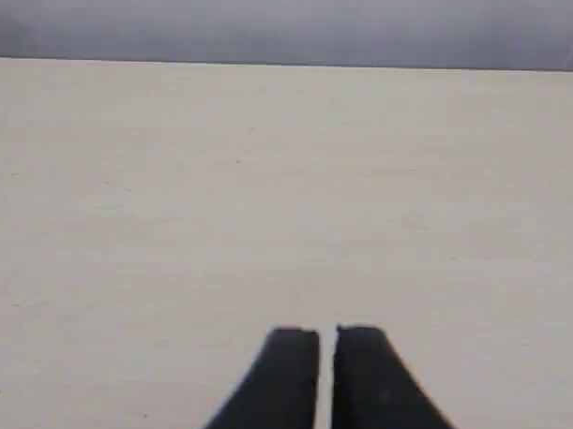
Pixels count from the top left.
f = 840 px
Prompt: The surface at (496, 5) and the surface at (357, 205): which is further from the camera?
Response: surface at (496, 5)

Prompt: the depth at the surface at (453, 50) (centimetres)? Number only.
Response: 71.9

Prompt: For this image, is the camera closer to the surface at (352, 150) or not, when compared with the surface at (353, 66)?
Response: Yes

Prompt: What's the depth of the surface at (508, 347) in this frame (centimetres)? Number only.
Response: 39.8

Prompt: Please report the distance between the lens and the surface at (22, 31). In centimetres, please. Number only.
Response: 70.4

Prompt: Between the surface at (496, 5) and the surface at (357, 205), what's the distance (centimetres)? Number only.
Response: 29.0

